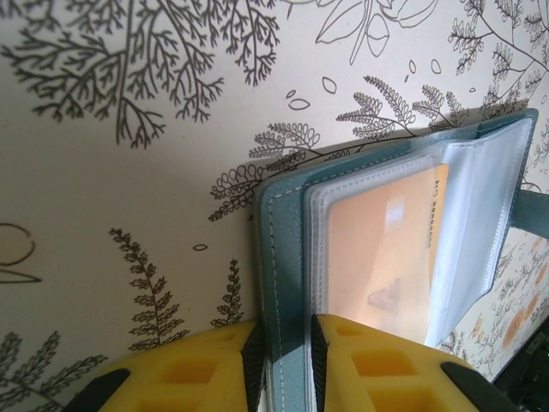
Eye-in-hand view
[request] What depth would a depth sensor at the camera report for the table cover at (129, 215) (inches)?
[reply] roughly 2.4 inches
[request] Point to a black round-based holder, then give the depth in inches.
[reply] not in frame
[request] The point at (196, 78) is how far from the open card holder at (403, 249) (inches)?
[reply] roughly 3.3 inches
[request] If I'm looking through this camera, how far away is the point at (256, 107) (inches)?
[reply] roughly 2.8 inches
